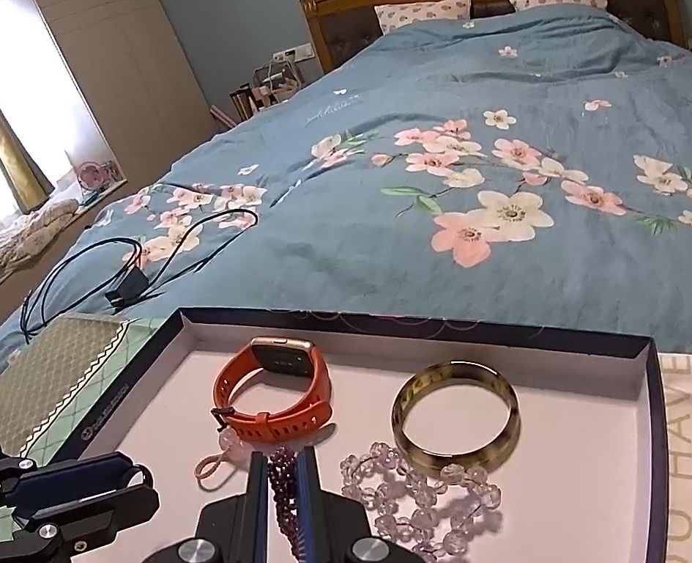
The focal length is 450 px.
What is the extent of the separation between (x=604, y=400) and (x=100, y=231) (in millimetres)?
1025

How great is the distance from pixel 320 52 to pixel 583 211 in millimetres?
2042

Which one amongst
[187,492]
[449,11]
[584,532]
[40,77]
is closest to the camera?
[584,532]

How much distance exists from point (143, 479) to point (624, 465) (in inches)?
8.28

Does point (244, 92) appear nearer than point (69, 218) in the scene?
No

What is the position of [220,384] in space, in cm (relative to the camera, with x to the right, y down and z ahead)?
(-7.2, 5.9, 24.6)

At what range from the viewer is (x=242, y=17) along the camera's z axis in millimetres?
2258

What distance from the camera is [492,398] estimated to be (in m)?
0.21

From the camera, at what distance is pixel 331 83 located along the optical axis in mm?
1492

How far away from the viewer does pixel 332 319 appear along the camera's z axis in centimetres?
25.4

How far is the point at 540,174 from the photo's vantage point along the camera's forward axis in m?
0.55

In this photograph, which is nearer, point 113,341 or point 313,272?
point 113,341

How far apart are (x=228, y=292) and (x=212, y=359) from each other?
0.667ft

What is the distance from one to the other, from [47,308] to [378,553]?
92.6 cm

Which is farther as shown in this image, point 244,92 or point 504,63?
point 244,92

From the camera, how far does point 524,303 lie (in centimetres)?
37.1

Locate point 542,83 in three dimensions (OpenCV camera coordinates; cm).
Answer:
(51.2, -51.9, 100.0)

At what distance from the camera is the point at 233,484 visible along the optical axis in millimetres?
205

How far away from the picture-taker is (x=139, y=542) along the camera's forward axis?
0.18 m

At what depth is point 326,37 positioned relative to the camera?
6.775 feet

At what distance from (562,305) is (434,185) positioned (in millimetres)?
227

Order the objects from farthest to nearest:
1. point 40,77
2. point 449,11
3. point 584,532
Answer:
point 40,77
point 449,11
point 584,532

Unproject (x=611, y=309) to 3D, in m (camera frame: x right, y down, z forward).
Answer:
(0.227, 0.014, 0.336)
